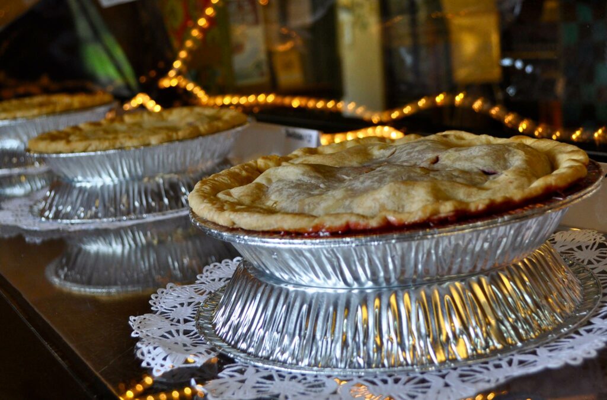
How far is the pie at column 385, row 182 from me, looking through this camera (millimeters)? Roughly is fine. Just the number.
675
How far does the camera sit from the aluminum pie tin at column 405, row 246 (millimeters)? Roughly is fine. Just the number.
606
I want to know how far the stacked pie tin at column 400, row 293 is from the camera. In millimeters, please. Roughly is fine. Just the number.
637
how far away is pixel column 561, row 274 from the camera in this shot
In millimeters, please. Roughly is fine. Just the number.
680
